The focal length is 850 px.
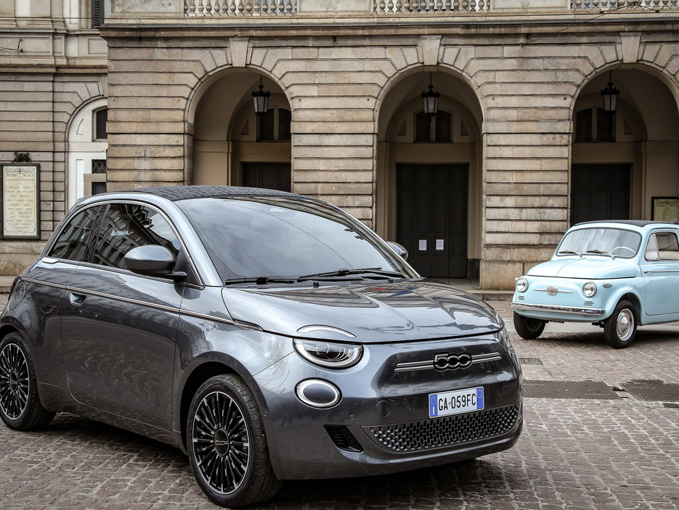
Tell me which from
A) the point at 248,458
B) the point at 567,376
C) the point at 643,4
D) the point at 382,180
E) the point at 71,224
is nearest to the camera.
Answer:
the point at 248,458

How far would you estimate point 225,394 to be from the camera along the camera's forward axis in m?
4.18

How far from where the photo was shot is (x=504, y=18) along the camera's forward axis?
20.8m

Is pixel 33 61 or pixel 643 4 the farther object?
pixel 33 61

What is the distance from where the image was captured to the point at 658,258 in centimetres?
1192

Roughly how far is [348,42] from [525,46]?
4.42 m

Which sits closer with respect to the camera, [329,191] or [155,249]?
[155,249]

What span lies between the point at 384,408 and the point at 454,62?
60.5ft

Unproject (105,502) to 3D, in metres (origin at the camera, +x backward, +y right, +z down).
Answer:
(-4.32, -1.20, 1.27)

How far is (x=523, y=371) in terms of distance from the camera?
915 cm

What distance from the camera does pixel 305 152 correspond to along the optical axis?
21712mm

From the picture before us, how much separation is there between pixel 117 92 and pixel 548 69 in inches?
434

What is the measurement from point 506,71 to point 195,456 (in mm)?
18348

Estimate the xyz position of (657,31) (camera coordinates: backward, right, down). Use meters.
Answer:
(-20.69, 7.78, -5.46)

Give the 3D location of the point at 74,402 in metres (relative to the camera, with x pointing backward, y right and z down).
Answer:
(-5.39, -1.69, 0.94)

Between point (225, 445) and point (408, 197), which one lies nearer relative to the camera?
point (225, 445)

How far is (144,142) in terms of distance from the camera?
22.1m

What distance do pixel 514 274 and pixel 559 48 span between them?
5.72 m

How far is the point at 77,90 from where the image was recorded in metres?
26.8

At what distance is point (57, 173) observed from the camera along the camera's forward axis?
26899mm

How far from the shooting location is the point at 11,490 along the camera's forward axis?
15.0 feet

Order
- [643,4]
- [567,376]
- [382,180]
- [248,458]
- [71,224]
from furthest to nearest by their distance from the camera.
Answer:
[382,180]
[643,4]
[567,376]
[71,224]
[248,458]

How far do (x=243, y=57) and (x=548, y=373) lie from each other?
14.9 meters
